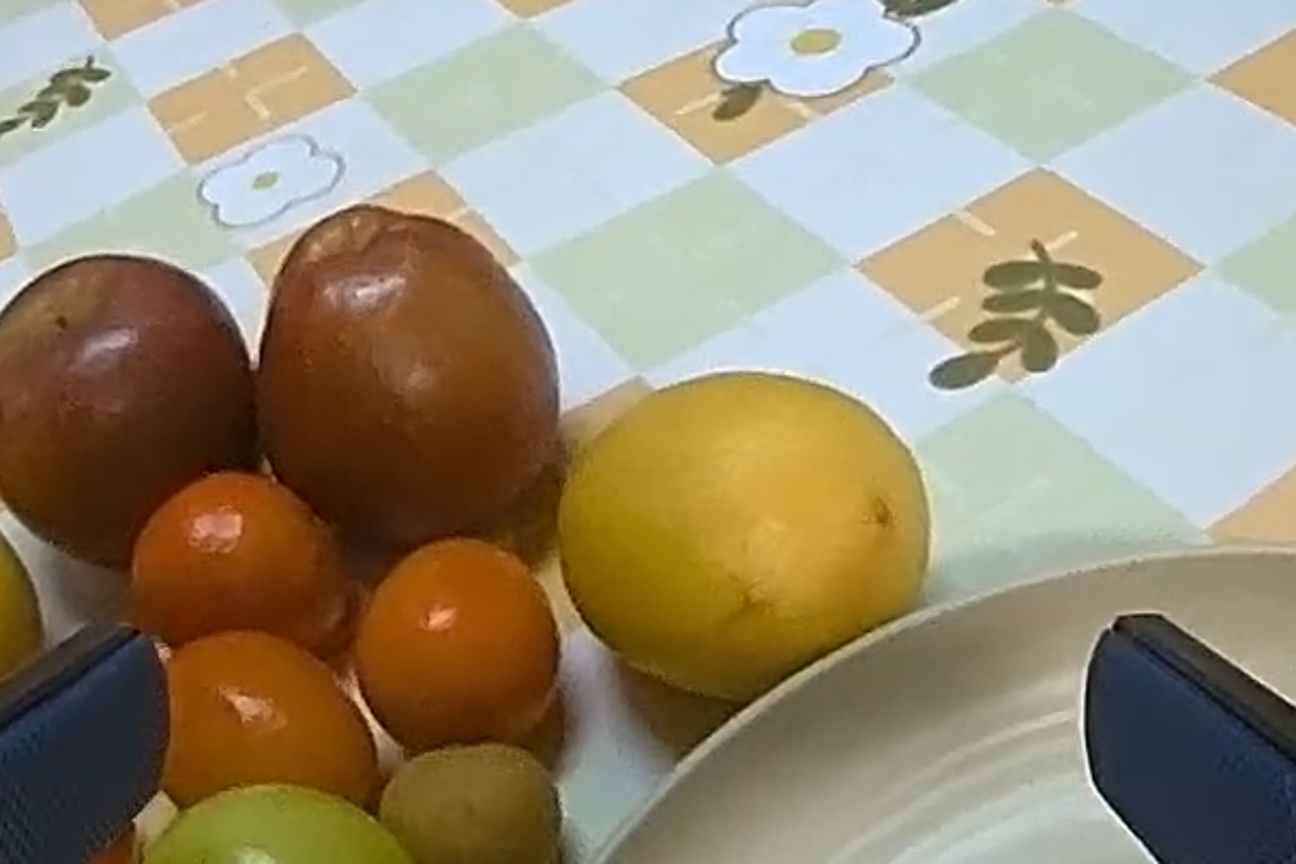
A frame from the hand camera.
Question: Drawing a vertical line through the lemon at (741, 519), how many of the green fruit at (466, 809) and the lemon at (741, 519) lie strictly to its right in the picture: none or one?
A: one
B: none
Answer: B

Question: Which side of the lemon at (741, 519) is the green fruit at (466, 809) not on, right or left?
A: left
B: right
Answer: B

